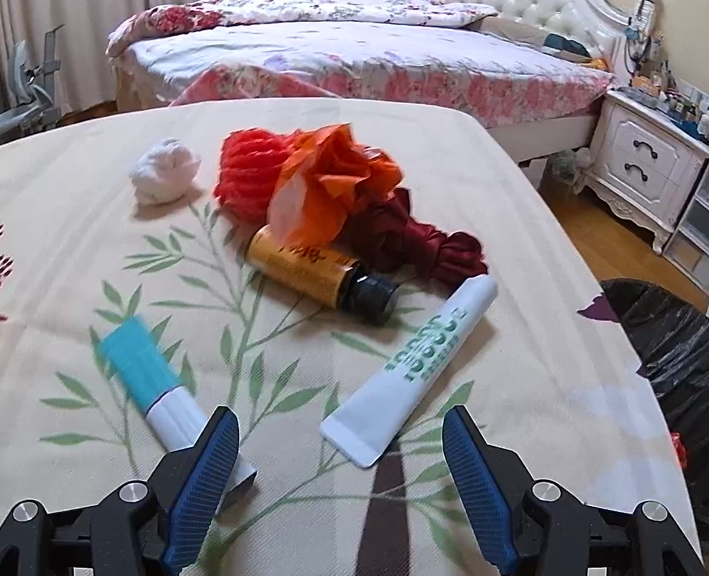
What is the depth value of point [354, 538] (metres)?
0.106
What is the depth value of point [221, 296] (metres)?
0.179
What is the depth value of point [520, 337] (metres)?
0.171
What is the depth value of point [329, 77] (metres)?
0.656
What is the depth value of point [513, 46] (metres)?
1.351
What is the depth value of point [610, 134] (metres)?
1.386
